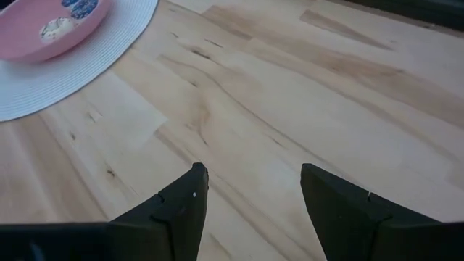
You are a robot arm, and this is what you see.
After a vertical cut through the gripper's center, which piece, left or right, should I keep to get rid of the small teal donut at [80, 14]?

right

Drag the small white donut at [60, 26] horizontally toward the nearest side edge of the frame. Which of its sides is at the back, right or left?

right

